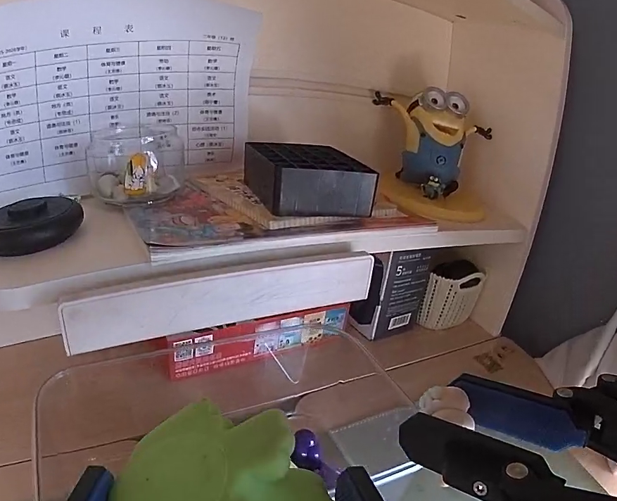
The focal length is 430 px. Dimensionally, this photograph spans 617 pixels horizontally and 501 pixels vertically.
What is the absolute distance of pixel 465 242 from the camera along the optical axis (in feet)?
1.437

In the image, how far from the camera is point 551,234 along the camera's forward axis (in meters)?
0.501

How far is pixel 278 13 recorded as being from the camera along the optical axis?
1.392 feet

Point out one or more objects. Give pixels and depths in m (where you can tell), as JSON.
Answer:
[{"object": "clear plastic container", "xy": [54, 395]}, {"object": "purple toy", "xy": [305, 447], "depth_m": 0.293}]

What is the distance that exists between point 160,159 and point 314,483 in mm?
316

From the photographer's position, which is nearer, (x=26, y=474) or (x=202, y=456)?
(x=202, y=456)

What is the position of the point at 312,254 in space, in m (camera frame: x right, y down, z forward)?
(0.003, 0.003, 0.336)

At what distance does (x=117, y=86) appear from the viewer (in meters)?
0.371

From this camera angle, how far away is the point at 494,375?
47.6cm

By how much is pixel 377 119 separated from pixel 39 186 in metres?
0.399

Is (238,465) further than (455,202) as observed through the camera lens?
No

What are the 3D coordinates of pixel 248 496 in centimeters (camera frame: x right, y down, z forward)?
(-1.1, 5.2, 8.1)

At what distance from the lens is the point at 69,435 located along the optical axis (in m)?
0.303

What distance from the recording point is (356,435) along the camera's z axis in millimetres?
356

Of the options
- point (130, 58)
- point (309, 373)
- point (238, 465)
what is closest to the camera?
point (238, 465)

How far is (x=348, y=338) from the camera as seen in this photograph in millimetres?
498

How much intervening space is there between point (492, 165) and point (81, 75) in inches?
18.94

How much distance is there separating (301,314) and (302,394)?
0.280 feet
